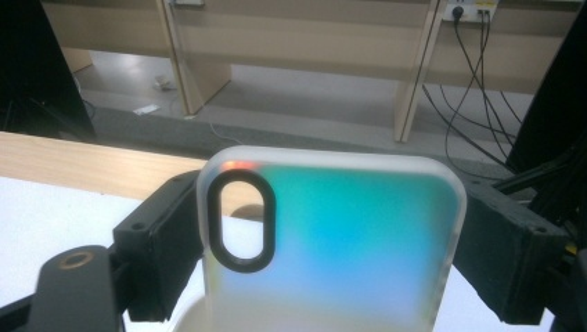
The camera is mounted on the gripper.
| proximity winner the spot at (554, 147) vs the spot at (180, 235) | The spot at (180, 235) |
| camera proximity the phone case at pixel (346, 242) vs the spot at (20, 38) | The phone case at pixel (346, 242) |
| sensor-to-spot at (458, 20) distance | 115 cm |
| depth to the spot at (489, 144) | 154 cm |
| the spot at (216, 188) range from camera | 8 cm |
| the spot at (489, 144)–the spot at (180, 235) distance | 179 cm |
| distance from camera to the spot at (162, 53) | 155 cm |
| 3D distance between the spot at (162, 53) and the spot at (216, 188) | 172 cm |
